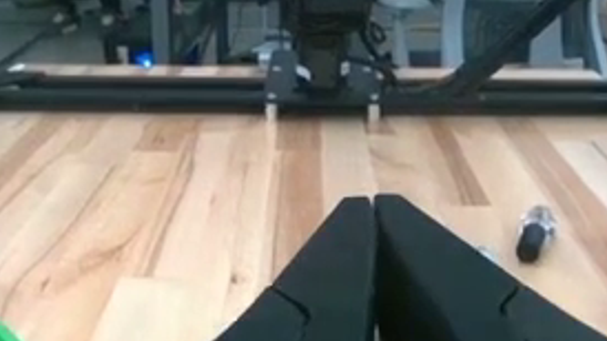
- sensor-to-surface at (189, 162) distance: 0.642 m.
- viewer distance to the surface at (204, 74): 0.855 m.
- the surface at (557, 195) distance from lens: 0.591 m.
